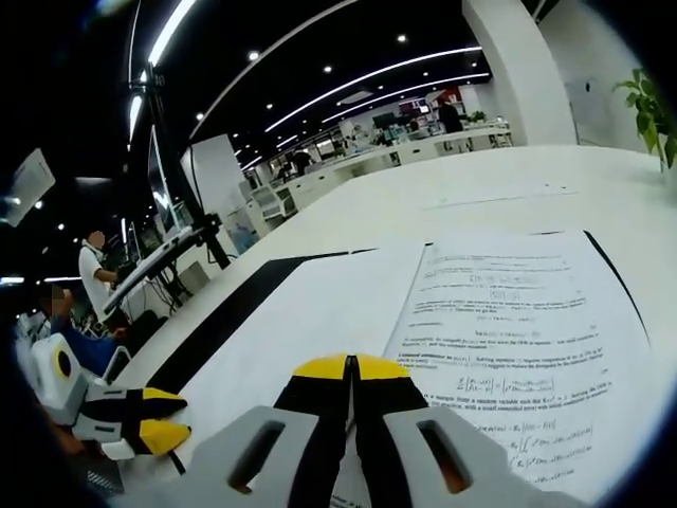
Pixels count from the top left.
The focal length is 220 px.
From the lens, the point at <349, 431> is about 9 centimetres away.
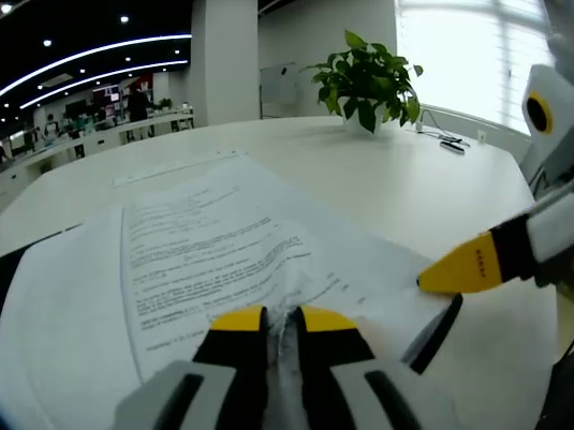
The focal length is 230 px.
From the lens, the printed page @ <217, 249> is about 17 centimetres away.
